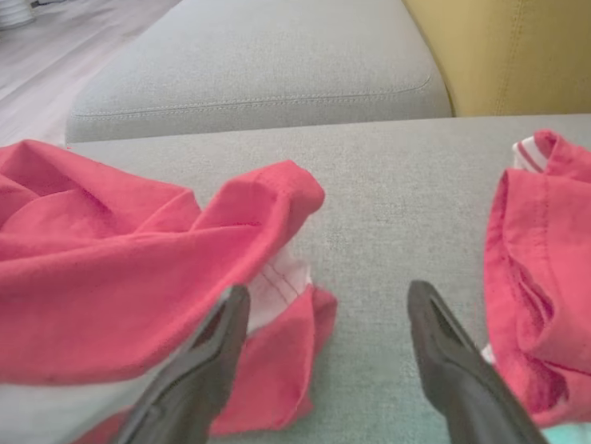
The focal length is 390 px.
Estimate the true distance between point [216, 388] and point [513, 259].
0.135 metres

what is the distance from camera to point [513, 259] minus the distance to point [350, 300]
-0.032 metres

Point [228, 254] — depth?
0.145 metres

